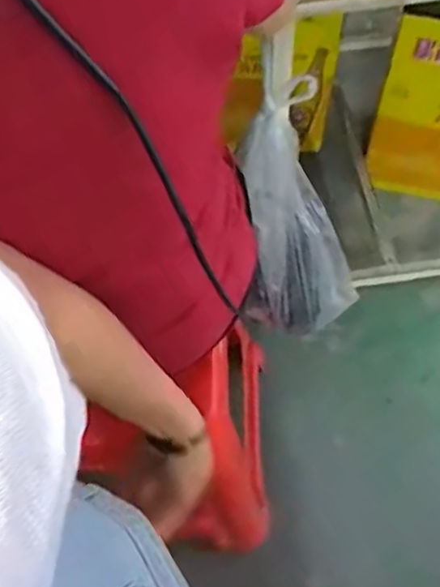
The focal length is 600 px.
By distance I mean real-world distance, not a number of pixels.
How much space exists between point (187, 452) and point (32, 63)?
0.33 m

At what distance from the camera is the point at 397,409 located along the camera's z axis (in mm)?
1142

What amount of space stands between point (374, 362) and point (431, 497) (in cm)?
27.6

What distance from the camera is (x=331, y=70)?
126.1 centimetres

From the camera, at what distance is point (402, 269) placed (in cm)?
111.7

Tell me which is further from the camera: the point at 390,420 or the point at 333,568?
the point at 390,420

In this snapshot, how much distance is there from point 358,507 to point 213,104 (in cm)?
88.2

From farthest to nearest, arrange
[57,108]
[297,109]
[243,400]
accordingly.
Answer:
[297,109] > [243,400] > [57,108]

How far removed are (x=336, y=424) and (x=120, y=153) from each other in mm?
903

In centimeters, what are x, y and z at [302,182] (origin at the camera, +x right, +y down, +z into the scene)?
(11.1, -14.8, 81.0)

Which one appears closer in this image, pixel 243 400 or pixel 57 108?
pixel 57 108

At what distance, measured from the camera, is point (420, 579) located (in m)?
0.97

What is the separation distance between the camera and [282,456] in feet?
3.75

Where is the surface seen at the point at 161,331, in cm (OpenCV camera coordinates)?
(-5.0, 3.3, 51.9)

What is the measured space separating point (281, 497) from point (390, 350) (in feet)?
1.19

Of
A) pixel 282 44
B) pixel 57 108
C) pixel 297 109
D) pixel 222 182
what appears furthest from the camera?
pixel 297 109

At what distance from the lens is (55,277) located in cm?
39.5

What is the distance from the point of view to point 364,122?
1432 mm

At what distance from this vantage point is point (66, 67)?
32.0 cm

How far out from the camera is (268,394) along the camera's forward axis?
1.20 meters

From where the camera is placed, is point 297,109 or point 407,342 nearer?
point 407,342

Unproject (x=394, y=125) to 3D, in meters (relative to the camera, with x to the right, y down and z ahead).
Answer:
(0.339, -0.325, 1.174)

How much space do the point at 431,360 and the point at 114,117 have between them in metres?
0.96
